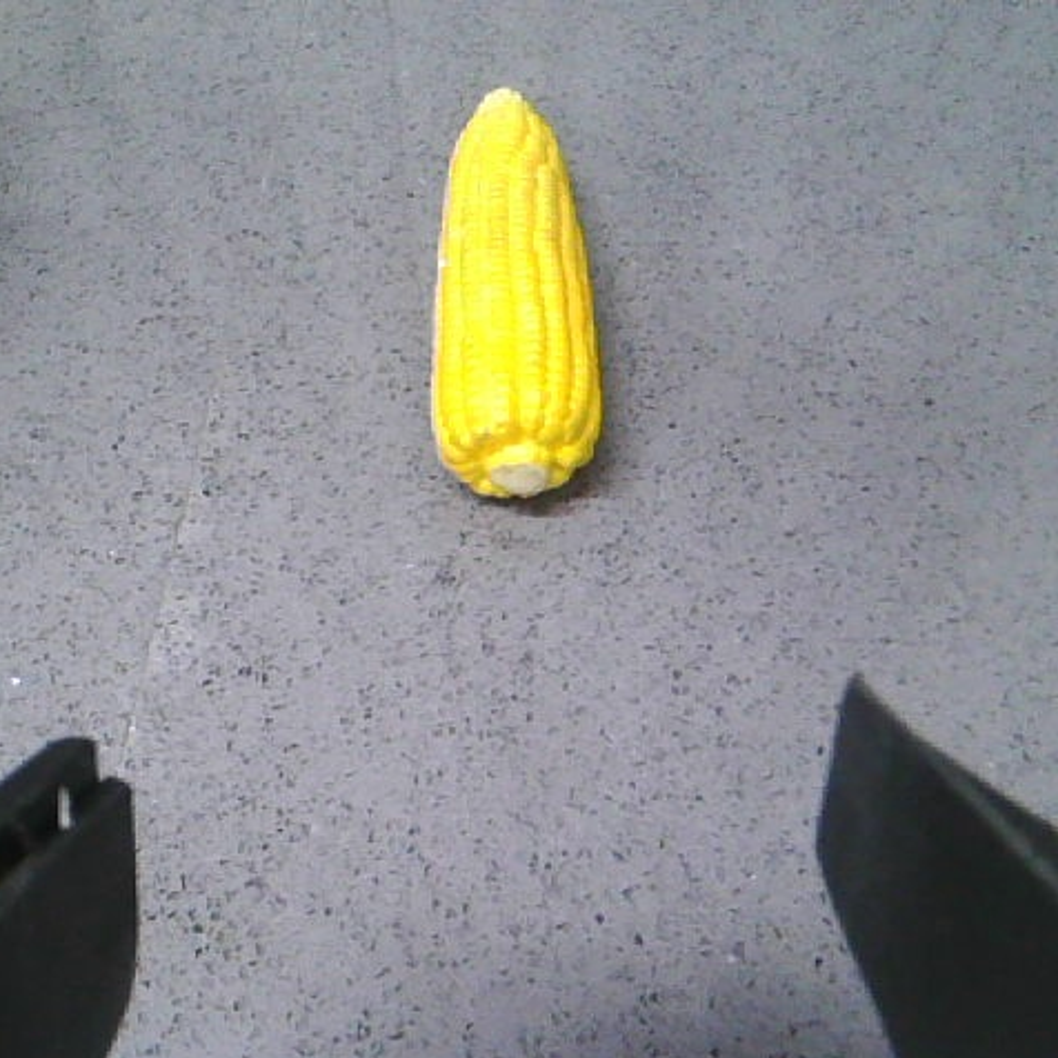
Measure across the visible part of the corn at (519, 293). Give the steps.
True size ≈ 4.8 cm
Opposite edges: (436, 293), (590, 293)
Size in pixels = 590 − 436 = 154 px
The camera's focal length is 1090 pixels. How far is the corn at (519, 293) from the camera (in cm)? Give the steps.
Depth = focal length × true size ÷ size in pixels = 1090 × 4.8 ÷ 154 = 34.0 cm
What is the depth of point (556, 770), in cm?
28.9
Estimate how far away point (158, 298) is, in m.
0.40
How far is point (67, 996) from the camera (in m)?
0.10
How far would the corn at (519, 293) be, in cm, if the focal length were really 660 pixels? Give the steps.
Depth = focal length × true size ÷ size in pixels = 660 × 4.8 ÷ 154 = 20.6 cm
